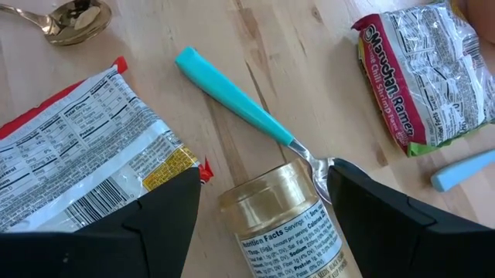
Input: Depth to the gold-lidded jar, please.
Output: That's 0.134 metres.
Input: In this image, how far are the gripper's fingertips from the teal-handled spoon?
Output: 0.097 metres, roughly.
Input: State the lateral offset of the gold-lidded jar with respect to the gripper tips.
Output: 0.011 metres to the right.
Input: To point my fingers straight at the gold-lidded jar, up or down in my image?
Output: Down from the camera's view.
